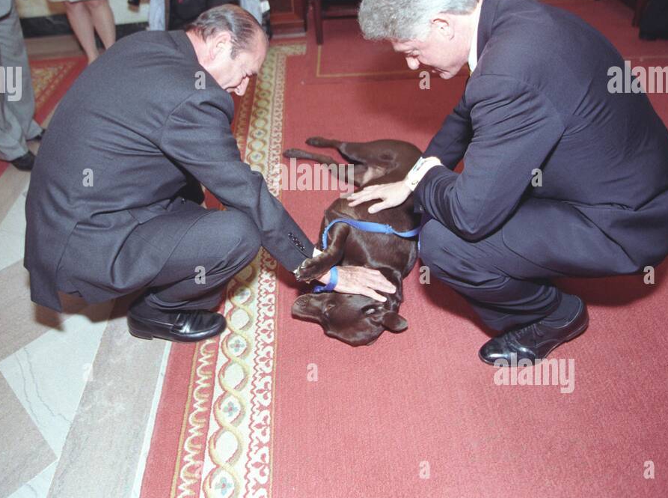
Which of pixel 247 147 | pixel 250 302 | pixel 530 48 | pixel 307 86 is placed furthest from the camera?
pixel 307 86

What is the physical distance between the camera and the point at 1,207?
276 centimetres

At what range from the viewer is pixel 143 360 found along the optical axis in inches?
77.4

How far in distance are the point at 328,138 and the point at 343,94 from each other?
2.09 ft

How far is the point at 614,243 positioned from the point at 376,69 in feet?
8.57

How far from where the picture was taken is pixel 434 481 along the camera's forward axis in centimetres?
160

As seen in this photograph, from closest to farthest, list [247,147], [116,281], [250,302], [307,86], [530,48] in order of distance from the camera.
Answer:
1. [530,48]
2. [116,281]
3. [250,302]
4. [247,147]
5. [307,86]

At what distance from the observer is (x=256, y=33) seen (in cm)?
154

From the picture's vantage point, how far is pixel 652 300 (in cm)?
206

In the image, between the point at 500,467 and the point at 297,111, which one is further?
the point at 297,111

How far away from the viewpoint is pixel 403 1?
136cm

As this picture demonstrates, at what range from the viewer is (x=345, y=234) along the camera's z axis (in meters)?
1.89

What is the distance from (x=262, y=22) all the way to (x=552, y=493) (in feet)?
10.7

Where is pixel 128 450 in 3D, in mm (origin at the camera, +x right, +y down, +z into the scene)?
(-643, 624, 1697)

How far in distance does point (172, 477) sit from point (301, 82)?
2.78 m

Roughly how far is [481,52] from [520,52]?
172 mm

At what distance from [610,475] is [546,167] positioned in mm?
887

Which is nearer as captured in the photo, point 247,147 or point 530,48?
point 530,48

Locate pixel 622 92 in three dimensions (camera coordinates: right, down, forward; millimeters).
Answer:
(778, -424, 1459)

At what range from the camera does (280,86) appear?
144 inches

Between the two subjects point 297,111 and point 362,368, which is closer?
point 362,368

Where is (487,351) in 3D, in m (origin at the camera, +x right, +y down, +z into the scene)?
(0.52, 0.34, 1.88)

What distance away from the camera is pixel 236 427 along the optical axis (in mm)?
1739
